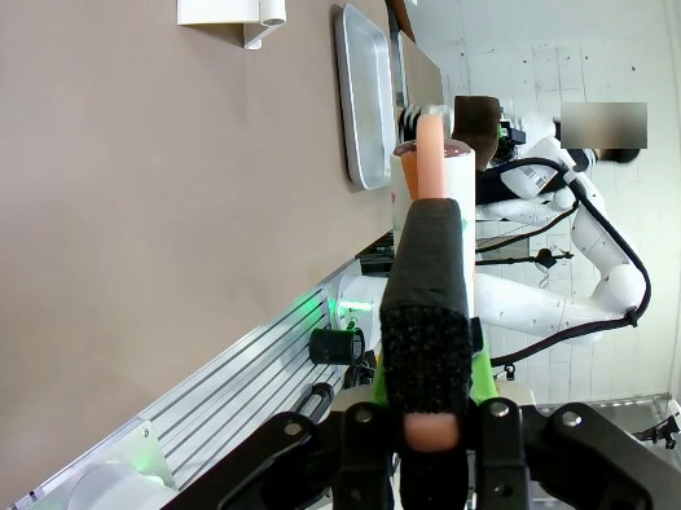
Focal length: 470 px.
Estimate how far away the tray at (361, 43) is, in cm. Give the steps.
True span: about 36.8 cm
Opposite edges: (359, 11), (374, 188)
Span in pixels = sqrt((374 - 359)^2 + (188 - 11)^2) = 178 px
Depth = focal length * true span / span in pixels = 470 * 36.8 / 178 = 97.2 cm
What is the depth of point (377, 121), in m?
1.061
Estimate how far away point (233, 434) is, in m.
0.652
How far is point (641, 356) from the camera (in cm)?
376.1
